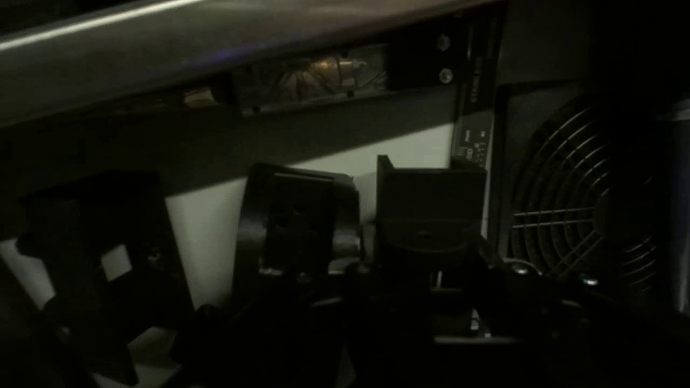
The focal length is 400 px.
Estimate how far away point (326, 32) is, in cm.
9.6
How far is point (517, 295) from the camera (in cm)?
12.8
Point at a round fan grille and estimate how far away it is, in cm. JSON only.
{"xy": [568, 236], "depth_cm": 19.5}
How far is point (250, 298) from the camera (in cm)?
10.9
